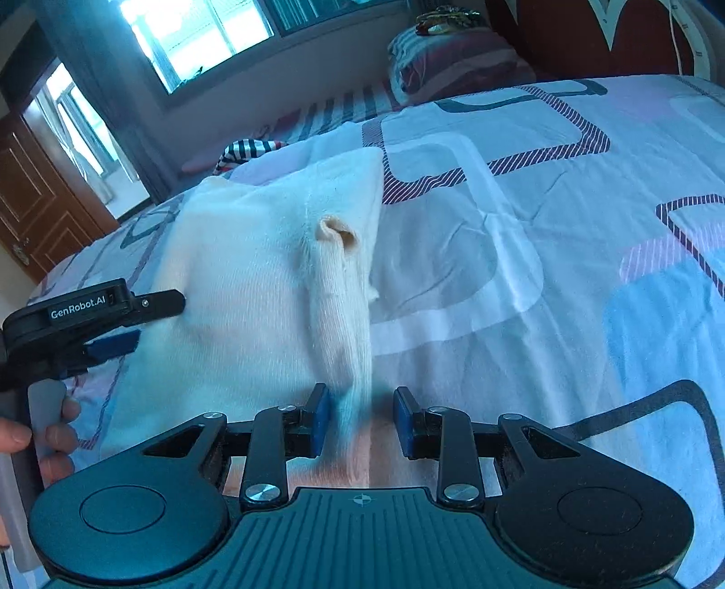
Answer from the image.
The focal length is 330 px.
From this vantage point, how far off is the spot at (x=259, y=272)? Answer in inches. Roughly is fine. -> 8 inches.
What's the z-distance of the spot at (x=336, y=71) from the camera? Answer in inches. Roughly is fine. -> 59 inches.
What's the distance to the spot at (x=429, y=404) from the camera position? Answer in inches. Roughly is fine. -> 6 inches.
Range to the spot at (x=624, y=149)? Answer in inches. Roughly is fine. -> 8 inches.
